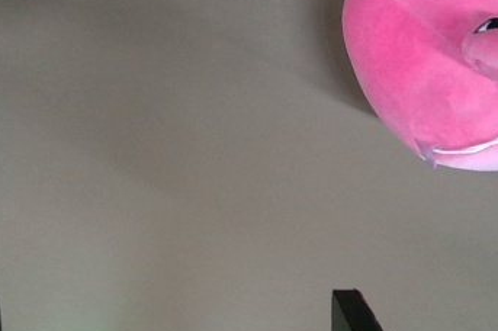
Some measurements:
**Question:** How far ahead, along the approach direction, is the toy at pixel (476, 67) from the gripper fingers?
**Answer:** Around 14.3 cm.

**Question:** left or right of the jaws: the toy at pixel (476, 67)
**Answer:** Right.

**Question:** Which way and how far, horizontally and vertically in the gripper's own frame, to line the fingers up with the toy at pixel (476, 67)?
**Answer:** Right by 15.9 cm; up by 5.9 cm.

